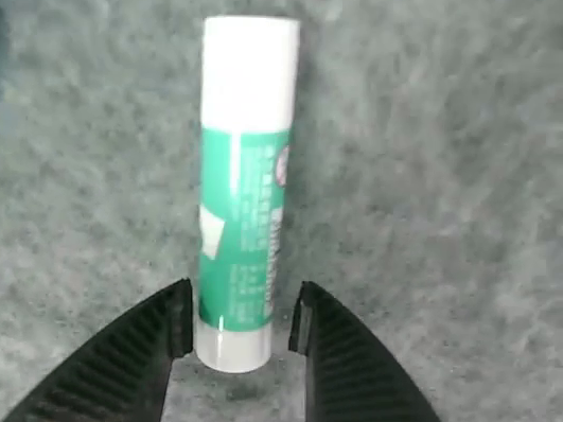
the green-and-white glue stick width across	1.9 centimetres
the green-and-white glue stick tip-to-tip length	8.0 centimetres
